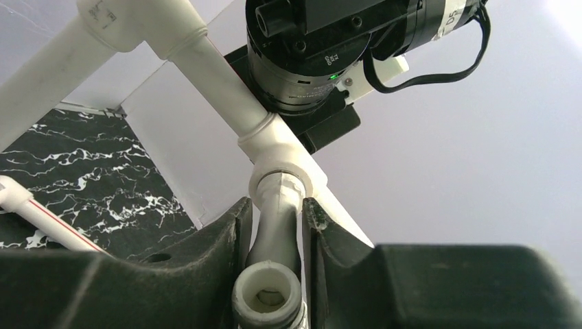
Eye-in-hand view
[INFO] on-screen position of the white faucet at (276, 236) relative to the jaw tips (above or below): Below.
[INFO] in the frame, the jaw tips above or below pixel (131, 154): Below.
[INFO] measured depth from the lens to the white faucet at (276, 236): 12.2 cm.
